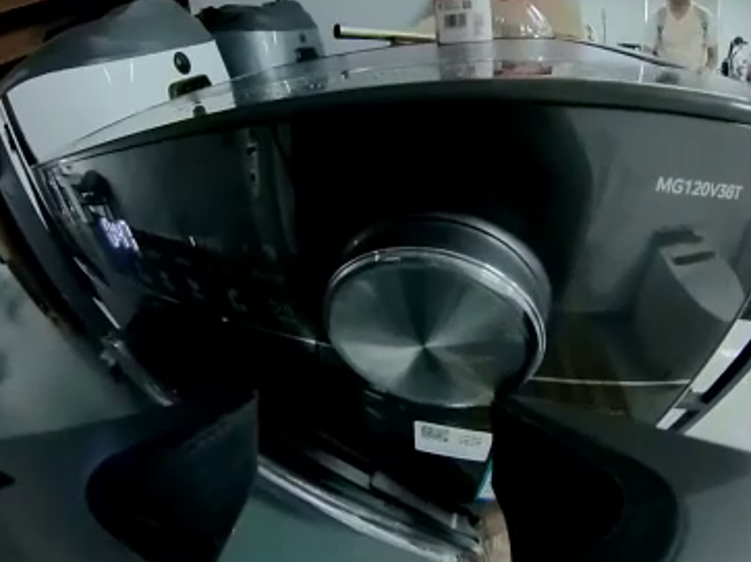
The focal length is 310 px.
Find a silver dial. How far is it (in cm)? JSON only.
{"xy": [434, 312], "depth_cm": 7.7}
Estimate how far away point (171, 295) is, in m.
0.141
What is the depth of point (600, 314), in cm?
7.7
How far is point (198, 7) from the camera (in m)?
1.418
